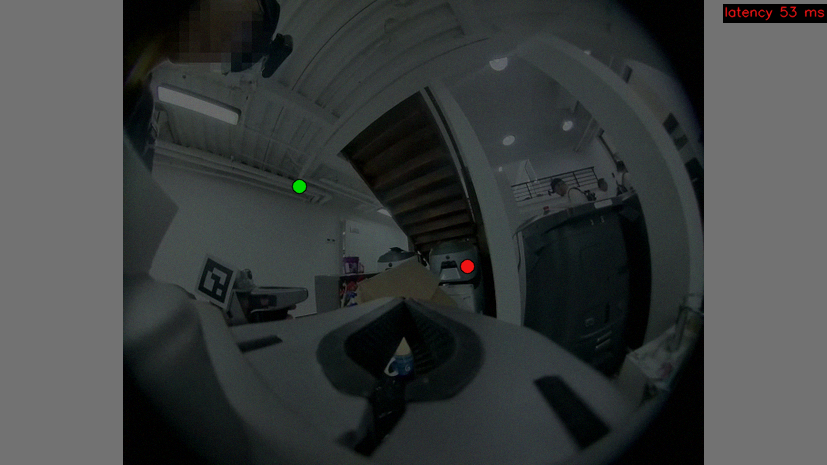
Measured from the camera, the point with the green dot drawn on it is 1.84 metres away.
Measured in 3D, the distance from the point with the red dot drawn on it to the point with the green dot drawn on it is 2.66 metres.
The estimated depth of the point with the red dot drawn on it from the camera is 1.26 metres.
